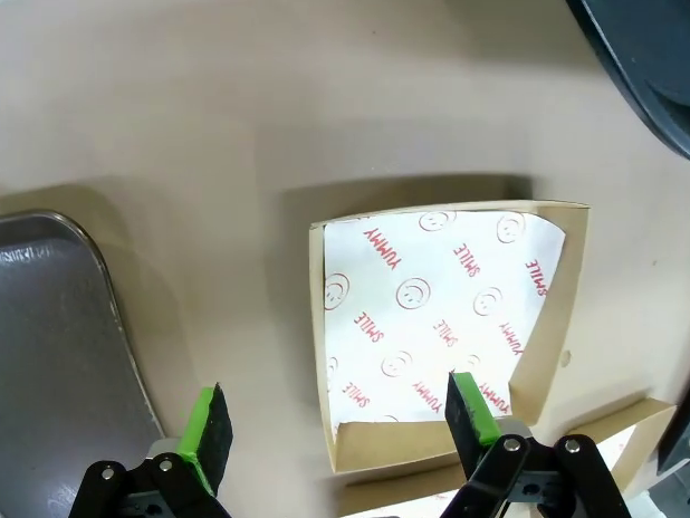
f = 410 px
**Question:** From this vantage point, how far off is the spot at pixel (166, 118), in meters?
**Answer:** 0.152

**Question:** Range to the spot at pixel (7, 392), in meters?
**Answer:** 0.182

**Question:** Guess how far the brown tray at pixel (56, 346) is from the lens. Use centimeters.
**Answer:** 17.7

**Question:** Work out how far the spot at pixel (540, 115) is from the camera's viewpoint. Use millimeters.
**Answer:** 178

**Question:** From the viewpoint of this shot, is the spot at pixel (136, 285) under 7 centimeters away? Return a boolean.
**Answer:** false

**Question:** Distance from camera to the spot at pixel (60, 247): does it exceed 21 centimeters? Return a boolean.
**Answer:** false

